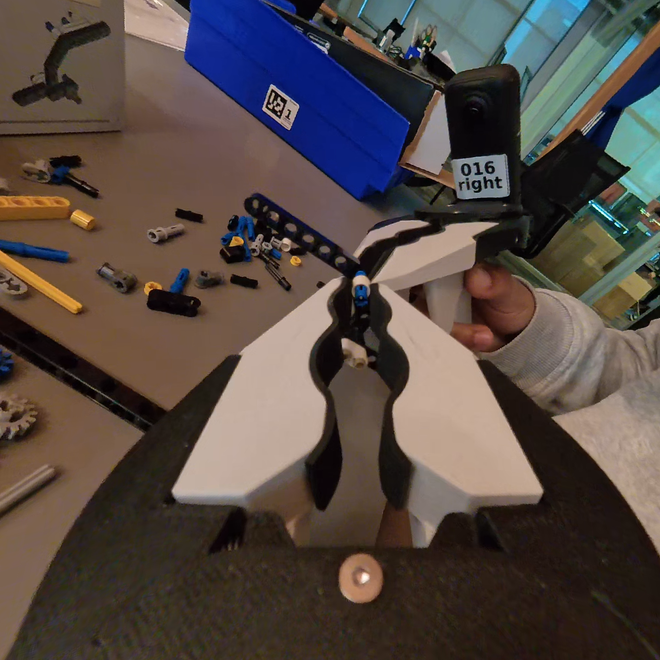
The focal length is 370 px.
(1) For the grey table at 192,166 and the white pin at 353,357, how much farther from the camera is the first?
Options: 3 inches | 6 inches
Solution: 6 inches
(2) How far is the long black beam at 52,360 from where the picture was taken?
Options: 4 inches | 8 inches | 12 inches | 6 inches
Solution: 6 inches
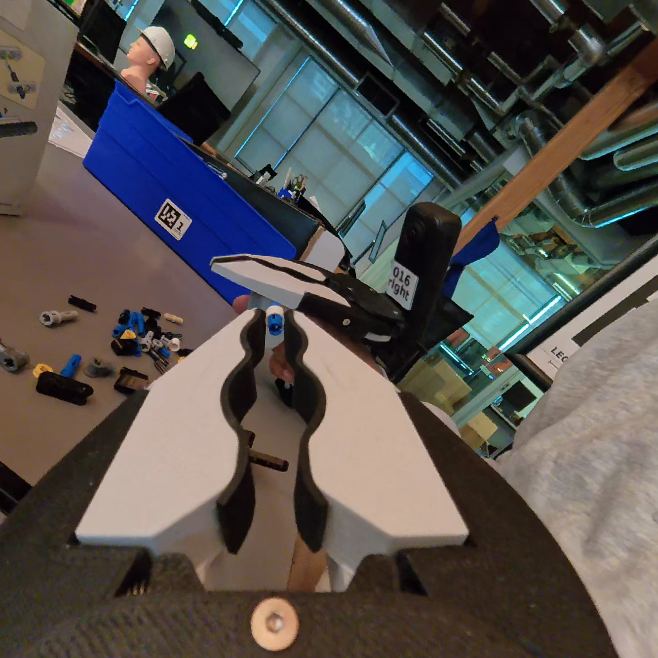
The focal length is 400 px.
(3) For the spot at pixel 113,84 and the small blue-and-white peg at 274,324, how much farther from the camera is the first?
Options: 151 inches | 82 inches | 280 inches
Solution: 82 inches
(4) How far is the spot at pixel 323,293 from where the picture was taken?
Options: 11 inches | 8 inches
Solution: 11 inches
